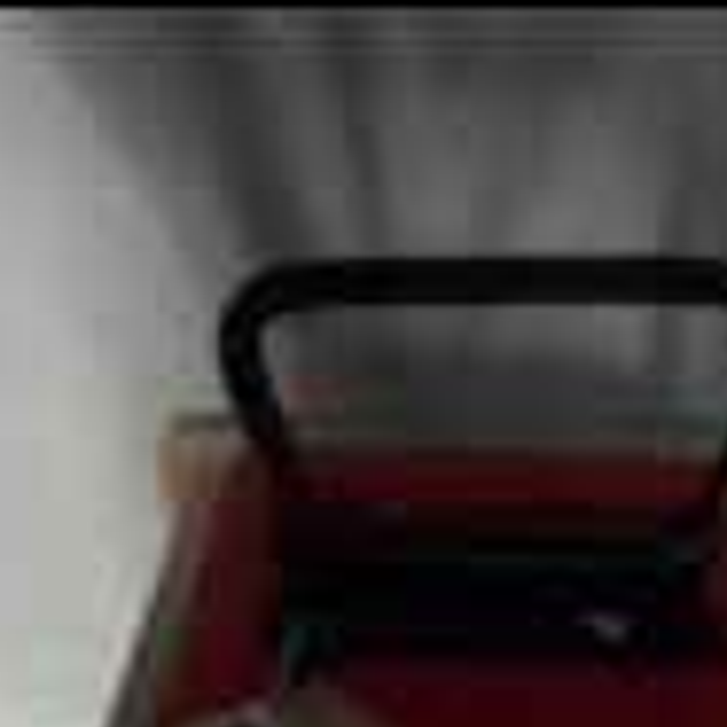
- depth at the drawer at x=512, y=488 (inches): 7
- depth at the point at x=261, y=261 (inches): 8
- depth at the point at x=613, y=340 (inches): 8
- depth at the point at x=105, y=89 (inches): 8
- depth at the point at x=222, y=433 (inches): 9
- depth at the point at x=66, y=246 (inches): 8
